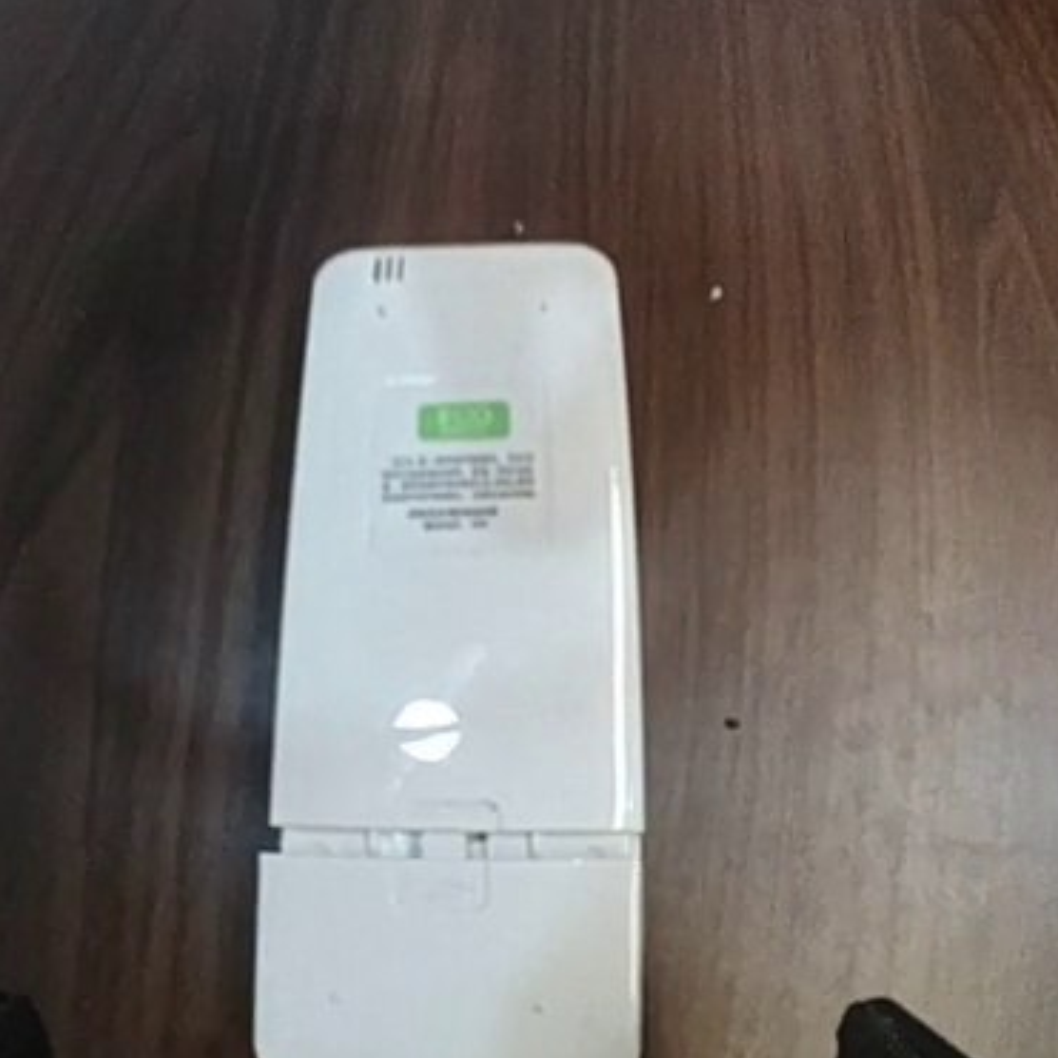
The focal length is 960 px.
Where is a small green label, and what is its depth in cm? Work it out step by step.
Pixel: (452, 423)
Edge pixels: (420, 422), (509, 422)
Size in pixels = 509 − 420 = 89 px
True size ≈ 1.4 cm
Distance = focal length × true size / size in pixels = 960 × 1.4 / 89 = 15.1 cm
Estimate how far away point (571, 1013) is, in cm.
12.0
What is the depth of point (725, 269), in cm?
18.1
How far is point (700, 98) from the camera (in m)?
0.20
